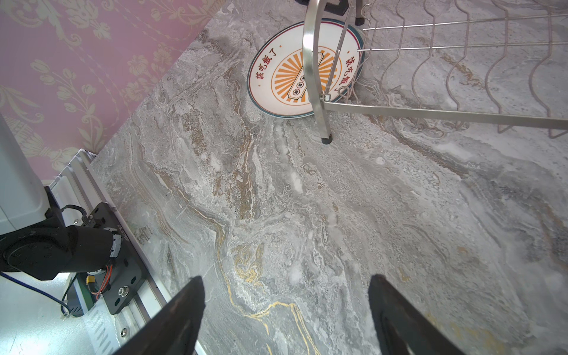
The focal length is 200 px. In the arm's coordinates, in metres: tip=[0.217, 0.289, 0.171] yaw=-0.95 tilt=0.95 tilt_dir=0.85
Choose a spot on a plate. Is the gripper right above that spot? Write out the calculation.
Plate: at (285, 70)
Where the gripper would land: (326, 281)
Gap right in the picture ≈ -0.046 m
Gap up in the picture ≈ 0.330 m
Picture right, in the arm's axes = (cos(yaw), sin(yaw)) = (cos(-0.95), sin(-0.95)) = (0.582, -0.813)
Picture up, in the arm's axes = (-sin(yaw), cos(yaw)) = (0.813, 0.582)
Move = gap right × picture right + gap up × picture up = -0.046 × (0.582, -0.813) + 0.330 × (0.813, 0.582) = (0.242, 0.229) m
Target = tip + move = (0.217, 0.289) + (0.242, 0.229) = (0.459, 0.518) m
Distance to move = √(0.242² + 0.229²) = 0.333 m
Lined up (within 0.02 m)? 0.333 ≥ 0.02, so no
